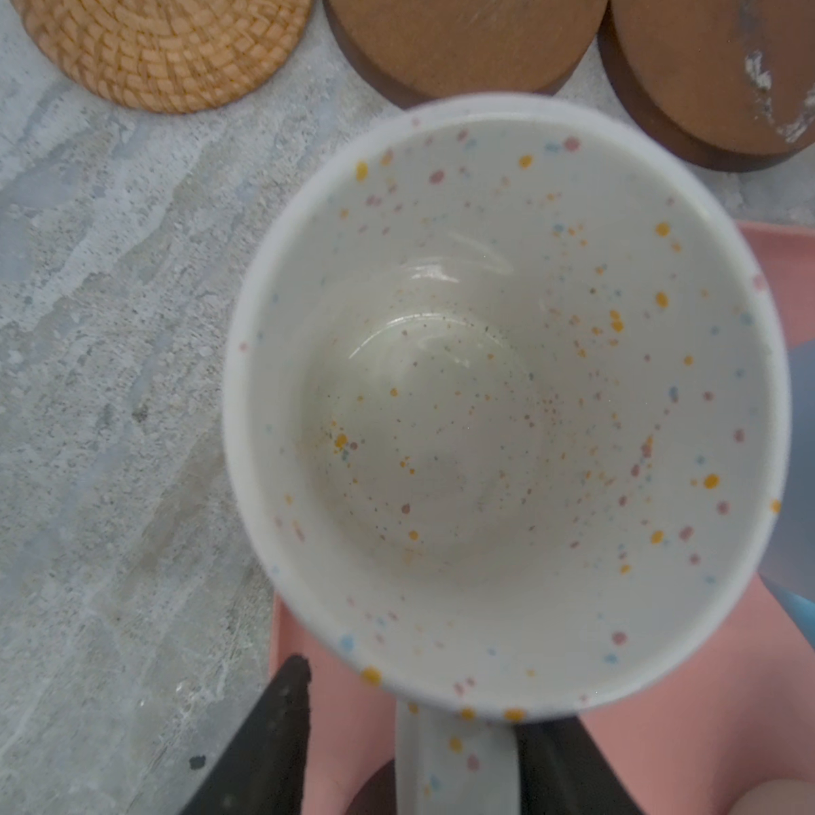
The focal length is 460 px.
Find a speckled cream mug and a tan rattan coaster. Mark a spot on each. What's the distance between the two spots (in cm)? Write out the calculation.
Speckled cream mug: pixel (505, 375), depth ~ 15.7 cm
Tan rattan coaster: pixel (157, 55), depth ~ 15.9 cm
Offset across the image ~ 16.0 cm
Depth offset = 15.9 - 15.7 = 0.2 cm
Total distance = sqrt(offset across the image**2 + depth offset**2) = sqrt(16.0**2 + 0.2**2) = 16.0 cm
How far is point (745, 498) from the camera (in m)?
0.074
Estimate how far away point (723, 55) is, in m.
0.173
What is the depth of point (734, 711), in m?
0.166
